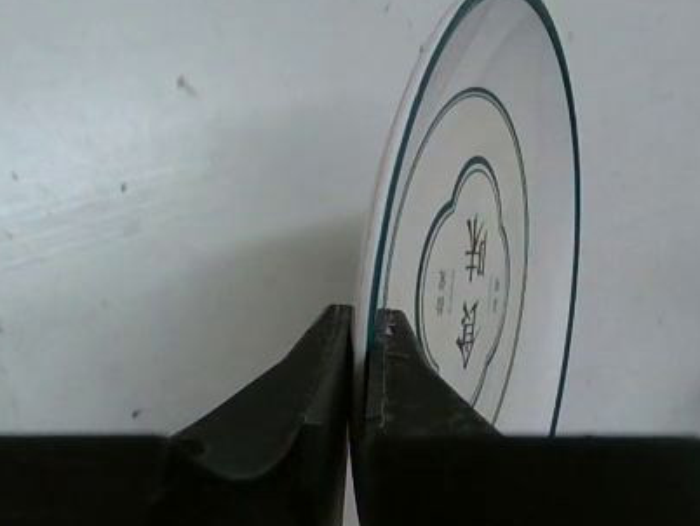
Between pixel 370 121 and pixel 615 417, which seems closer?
pixel 370 121

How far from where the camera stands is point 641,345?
45.4cm

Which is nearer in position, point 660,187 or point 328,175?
point 328,175

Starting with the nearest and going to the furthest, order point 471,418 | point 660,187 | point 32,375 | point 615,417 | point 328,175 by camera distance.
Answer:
point 471,418, point 32,375, point 328,175, point 615,417, point 660,187

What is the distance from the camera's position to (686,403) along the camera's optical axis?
0.467 metres

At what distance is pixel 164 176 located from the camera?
0.334m

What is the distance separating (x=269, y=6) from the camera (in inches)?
14.36

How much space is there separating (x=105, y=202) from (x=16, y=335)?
6.9 cm

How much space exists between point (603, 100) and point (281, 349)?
284mm

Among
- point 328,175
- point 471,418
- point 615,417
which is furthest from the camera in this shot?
point 615,417

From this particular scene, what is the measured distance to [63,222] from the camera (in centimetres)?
31.5

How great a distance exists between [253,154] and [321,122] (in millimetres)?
43

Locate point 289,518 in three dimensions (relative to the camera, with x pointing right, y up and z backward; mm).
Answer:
(-6, -25, -67)

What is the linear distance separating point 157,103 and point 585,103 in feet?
0.922

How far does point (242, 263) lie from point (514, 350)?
16.6 centimetres

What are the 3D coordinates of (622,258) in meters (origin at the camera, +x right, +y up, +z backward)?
(0.185, 0.003, -0.454)

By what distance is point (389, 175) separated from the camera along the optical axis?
16.3 cm

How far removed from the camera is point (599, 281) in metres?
0.444

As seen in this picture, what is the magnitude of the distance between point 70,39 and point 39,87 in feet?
0.092

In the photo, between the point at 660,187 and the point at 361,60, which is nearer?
the point at 361,60

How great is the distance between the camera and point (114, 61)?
12.97 inches

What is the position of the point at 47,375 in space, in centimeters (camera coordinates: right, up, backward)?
(-13.2, -4.9, -30.7)

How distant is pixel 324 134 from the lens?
37.1 cm
